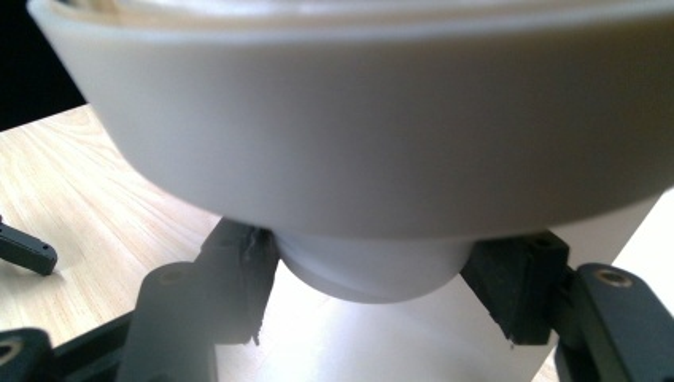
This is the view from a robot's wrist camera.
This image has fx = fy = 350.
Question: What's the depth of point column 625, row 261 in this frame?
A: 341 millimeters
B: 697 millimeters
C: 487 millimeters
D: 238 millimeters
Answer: D

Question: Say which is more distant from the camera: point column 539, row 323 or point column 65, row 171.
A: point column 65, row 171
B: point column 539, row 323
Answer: A

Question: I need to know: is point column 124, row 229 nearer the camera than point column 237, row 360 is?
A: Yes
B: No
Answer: B

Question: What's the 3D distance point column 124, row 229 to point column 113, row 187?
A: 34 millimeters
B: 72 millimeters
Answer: B

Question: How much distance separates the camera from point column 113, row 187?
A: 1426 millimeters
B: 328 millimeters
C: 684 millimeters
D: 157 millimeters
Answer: B

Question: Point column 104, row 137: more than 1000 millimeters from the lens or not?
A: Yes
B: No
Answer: B

